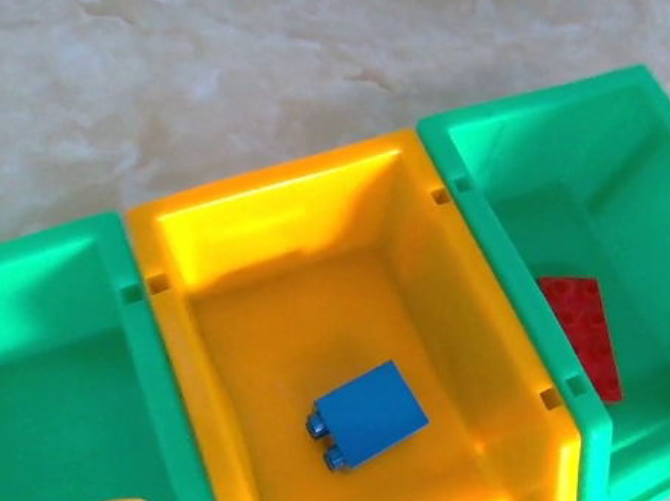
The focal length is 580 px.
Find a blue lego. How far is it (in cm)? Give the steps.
Location: (369, 415)
Edges: (330, 436), (411, 392)
Size in pixels = sqrt((411 - 330)**2 + (436 - 392)**2) = 92 px
Real size ~ 3.8 cm
Depth = focal length * real size / size in pixels = 580 * 3.8 / 92 = 24.0 cm
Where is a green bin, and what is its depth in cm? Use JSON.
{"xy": [10, 390], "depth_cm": 25.4}
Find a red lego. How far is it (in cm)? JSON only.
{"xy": [581, 335], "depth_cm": 27.4}
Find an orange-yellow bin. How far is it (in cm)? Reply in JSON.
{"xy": [275, 246], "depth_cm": 26.1}
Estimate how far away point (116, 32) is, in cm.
33.3
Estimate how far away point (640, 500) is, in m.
0.236
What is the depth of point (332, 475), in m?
0.258
